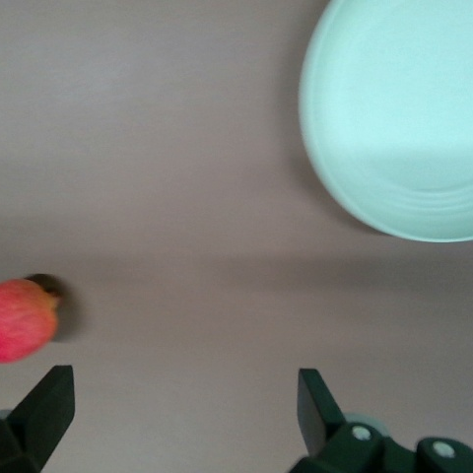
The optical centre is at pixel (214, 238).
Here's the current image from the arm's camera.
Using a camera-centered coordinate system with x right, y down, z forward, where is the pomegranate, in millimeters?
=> [-180, 74, 337]
